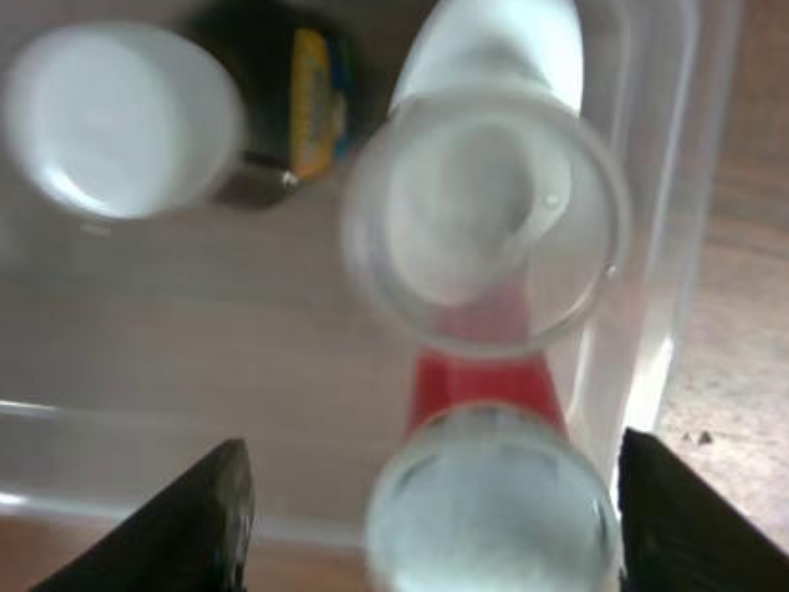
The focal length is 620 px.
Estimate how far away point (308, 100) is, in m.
0.144
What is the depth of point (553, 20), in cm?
10.0
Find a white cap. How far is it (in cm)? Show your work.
Position in the image: (125, 121)
Edge pixels: (124, 23), (124, 218)
Size in pixels = 218 − 23 = 195 px
Actual size ≈ 3.0 cm
Depth = focal length × actual size ÷ size in pixels = 620 × 3.0 ÷ 195 = 9.5 cm
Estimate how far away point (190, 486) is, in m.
0.077
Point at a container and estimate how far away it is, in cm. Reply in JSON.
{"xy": [27, 382], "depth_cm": 25.7}
